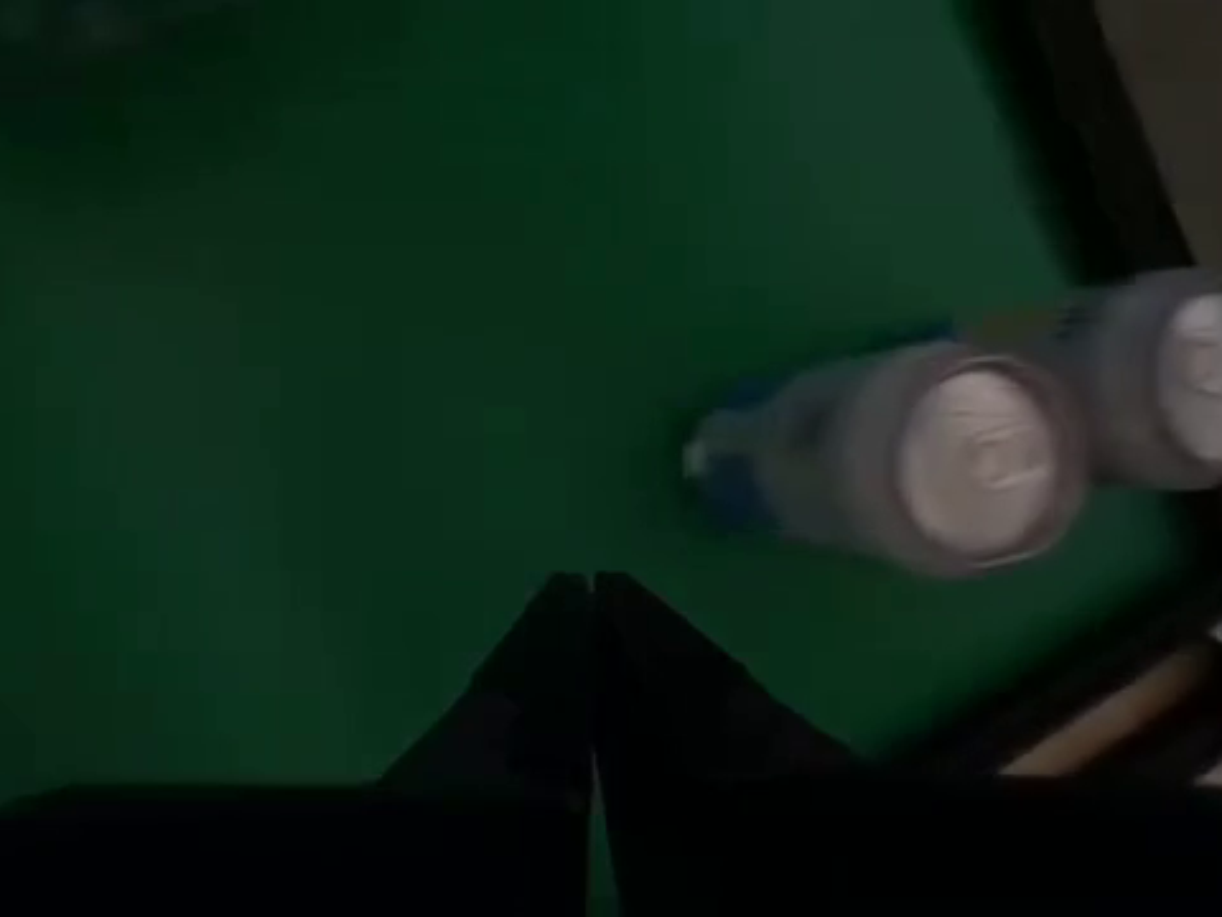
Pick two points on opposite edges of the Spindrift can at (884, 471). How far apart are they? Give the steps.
True span ≈ 5.6 cm
Edges: (865, 551), (915, 348)
Apparent span = √((915 − 865)² + (551 − 348)²) = 209 px
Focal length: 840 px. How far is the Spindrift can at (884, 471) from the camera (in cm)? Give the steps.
Depth = focal length × true span / apparent span = 840 × 5.6 / 209 = 22.5 cm
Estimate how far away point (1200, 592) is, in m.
0.365
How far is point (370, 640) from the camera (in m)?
0.303
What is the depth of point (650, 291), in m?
0.324
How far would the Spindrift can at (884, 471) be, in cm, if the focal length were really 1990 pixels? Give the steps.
Depth = focal length × true span / apparent span = 1990 × 5.6 / 209 = 53.3 cm
